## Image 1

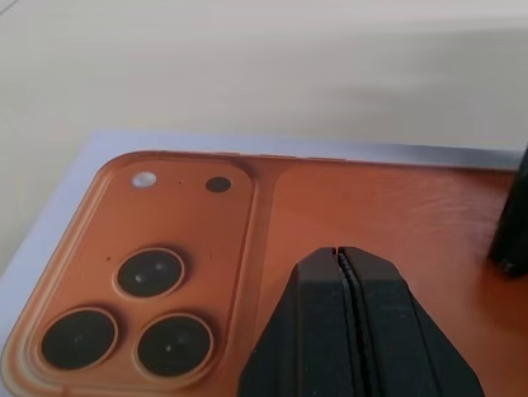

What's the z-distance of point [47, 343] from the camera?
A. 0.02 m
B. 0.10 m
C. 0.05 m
B
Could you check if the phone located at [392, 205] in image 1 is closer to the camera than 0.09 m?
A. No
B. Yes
A
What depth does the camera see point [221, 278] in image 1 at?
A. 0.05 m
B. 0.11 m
B
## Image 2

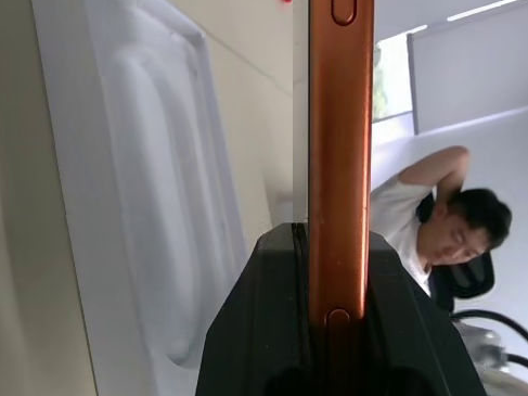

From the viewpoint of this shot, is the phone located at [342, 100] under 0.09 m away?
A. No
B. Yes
B
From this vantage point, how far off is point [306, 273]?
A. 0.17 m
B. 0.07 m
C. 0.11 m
B
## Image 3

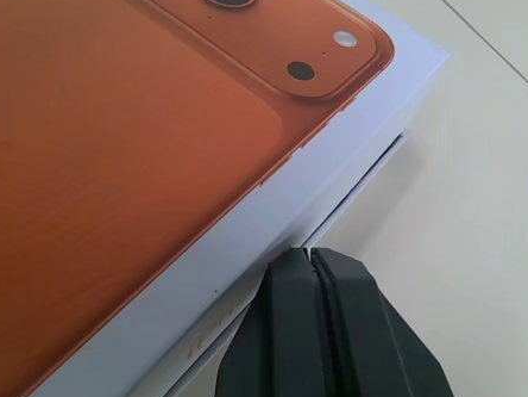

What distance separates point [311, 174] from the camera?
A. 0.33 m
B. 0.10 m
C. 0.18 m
B
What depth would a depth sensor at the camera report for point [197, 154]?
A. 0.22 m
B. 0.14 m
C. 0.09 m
C
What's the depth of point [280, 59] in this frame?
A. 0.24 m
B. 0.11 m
B
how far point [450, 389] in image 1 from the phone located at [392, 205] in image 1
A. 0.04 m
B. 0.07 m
B
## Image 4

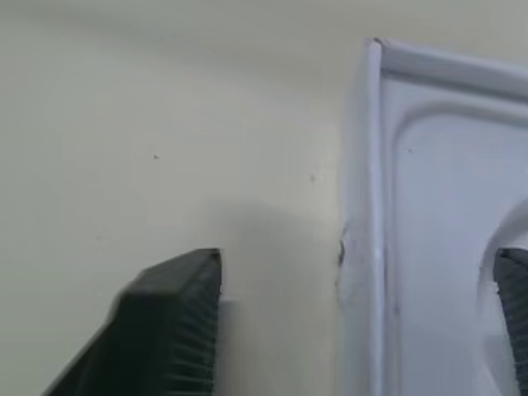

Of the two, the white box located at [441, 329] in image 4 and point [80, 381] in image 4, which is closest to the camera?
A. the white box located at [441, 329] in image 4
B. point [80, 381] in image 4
B
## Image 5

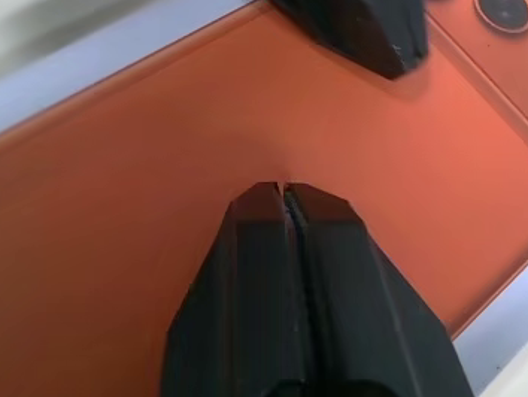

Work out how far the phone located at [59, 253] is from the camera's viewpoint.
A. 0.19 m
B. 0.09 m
B
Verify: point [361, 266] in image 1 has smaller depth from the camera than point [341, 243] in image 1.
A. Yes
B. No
A
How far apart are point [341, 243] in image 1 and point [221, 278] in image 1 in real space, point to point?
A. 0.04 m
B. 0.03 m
B
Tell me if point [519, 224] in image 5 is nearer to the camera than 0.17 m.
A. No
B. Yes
B
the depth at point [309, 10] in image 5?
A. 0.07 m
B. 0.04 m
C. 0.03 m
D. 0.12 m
D
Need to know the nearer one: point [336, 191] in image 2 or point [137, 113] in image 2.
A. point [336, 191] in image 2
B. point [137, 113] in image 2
A
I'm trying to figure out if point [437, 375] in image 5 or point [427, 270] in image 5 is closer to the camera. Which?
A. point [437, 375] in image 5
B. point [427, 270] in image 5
A
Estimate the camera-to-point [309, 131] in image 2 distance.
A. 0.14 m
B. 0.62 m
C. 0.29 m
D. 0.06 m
D
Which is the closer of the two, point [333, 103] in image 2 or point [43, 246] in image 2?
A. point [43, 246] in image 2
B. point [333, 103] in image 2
B
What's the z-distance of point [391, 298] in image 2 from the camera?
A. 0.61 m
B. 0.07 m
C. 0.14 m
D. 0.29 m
B
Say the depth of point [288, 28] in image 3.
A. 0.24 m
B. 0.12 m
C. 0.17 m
B
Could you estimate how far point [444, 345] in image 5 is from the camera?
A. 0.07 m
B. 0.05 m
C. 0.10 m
A
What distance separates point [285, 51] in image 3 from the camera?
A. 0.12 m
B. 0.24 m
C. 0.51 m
A
